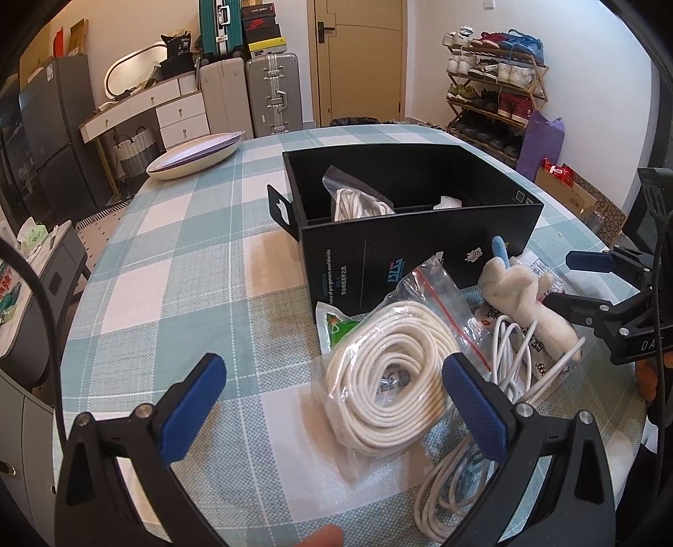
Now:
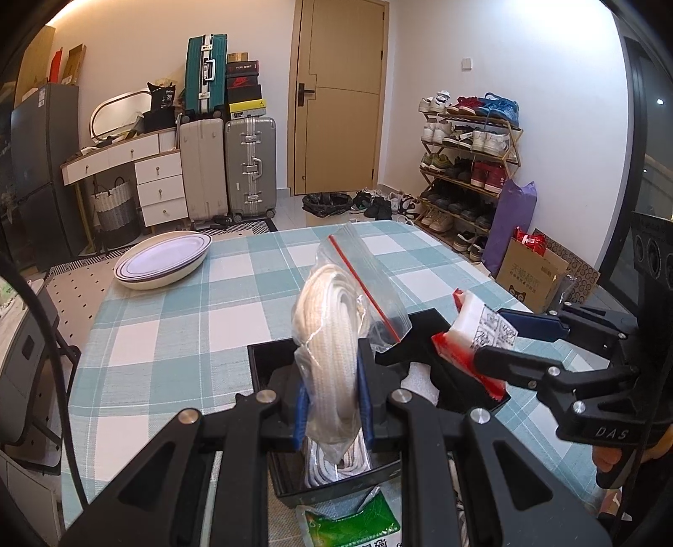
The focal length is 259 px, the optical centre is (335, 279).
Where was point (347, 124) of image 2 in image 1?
[371, 59]
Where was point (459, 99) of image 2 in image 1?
[483, 34]
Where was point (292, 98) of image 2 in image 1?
[313, 36]
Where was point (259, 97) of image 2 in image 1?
[278, 35]
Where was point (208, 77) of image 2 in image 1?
[224, 21]
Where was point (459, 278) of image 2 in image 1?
hidden
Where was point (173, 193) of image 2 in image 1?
[197, 131]
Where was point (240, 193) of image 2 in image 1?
[266, 125]
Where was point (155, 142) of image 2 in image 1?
[175, 86]
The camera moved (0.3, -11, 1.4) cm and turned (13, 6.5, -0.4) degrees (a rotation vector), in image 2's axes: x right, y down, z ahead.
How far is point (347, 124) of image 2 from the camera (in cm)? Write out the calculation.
Same point in image 1: (371, 59)
Lens distortion: too large to triangulate
Estimated depth ≈ 210.0 cm
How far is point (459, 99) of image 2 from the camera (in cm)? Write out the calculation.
Same point in image 1: (483, 34)
Lens distortion: too large to triangulate
Estimated depth ≈ 119.6 cm
